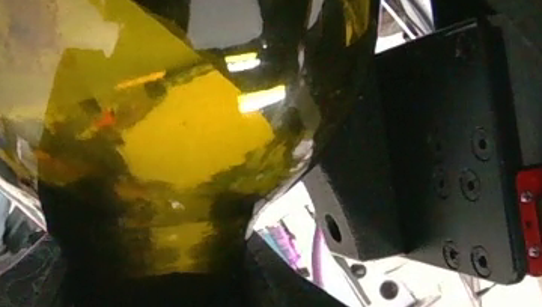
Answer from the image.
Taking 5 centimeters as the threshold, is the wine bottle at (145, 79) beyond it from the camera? yep
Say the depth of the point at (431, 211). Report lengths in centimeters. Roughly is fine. about 15 centimeters
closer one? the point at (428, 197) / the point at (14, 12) the point at (14, 12)
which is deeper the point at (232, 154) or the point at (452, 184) the point at (452, 184)
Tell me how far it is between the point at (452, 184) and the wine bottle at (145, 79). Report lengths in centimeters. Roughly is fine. about 9 centimeters
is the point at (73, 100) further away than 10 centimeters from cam nope
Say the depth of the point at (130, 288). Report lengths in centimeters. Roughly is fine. about 10 centimeters
